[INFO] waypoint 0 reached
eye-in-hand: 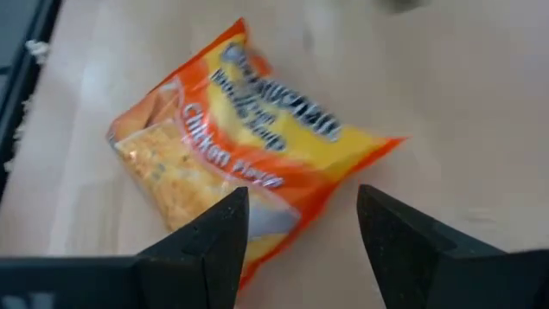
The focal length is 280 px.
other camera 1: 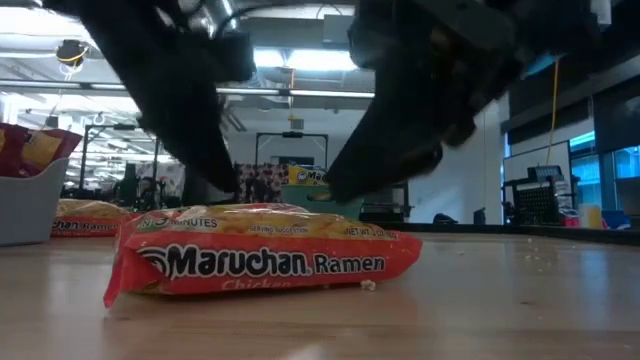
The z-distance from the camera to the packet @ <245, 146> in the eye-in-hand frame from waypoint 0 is 5 inches.
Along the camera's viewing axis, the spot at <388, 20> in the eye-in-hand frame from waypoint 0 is 8 inches out.
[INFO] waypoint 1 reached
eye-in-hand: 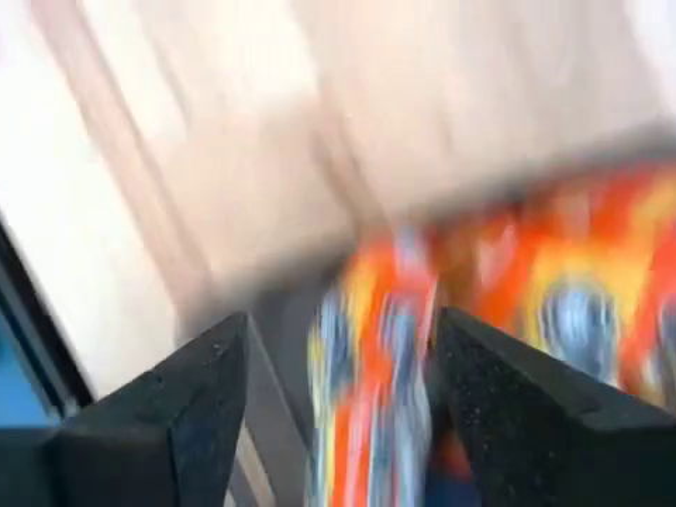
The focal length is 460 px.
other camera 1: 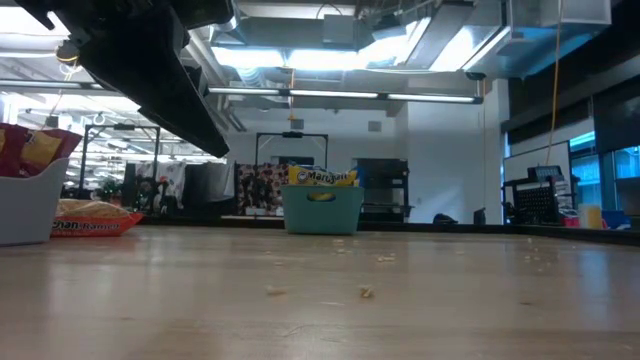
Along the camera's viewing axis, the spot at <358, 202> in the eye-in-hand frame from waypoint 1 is 9 inches out.
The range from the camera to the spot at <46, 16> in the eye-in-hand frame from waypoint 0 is 11 inches.
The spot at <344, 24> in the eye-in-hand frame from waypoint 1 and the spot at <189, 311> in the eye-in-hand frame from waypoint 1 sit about 6 inches from each other.
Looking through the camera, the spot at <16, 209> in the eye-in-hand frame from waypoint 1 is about 9 inches away.
